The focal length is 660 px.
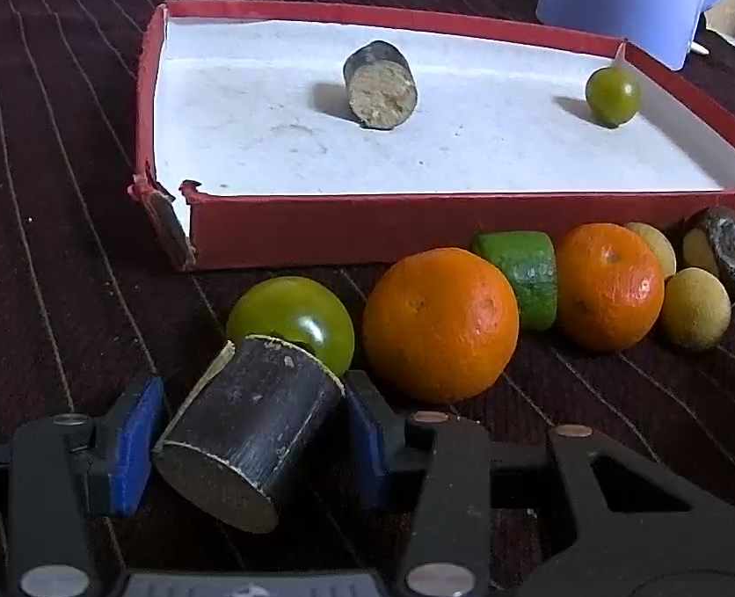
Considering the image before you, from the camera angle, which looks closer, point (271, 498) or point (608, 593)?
point (608, 593)

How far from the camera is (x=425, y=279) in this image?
173 millimetres

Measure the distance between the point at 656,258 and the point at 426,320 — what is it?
0.10m

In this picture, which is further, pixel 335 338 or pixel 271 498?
pixel 335 338

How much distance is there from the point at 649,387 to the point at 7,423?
0.633ft

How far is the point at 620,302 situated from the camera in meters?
0.20

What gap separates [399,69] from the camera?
0.962 feet

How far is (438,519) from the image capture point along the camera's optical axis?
0.258 feet

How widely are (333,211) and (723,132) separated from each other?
0.28 m

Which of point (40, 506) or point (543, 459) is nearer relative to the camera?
point (40, 506)

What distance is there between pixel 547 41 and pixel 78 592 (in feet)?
1.37

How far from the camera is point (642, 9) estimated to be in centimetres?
48.1

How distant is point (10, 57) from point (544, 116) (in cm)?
30.5

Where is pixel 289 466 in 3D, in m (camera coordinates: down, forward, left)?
(0.033, 0.125, 0.014)

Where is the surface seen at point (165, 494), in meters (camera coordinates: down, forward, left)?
(0.047, 0.143, 0.045)

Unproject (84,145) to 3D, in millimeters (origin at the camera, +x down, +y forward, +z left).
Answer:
(-64, 255, 119)

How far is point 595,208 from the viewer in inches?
9.02

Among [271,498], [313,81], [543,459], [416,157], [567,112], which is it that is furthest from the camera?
[567,112]

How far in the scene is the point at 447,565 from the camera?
0.226ft

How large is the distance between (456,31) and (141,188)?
264 millimetres

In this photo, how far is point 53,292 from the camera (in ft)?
0.61

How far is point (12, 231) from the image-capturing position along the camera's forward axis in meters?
0.20

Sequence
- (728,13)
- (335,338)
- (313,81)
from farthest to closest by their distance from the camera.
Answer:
(728,13)
(313,81)
(335,338)
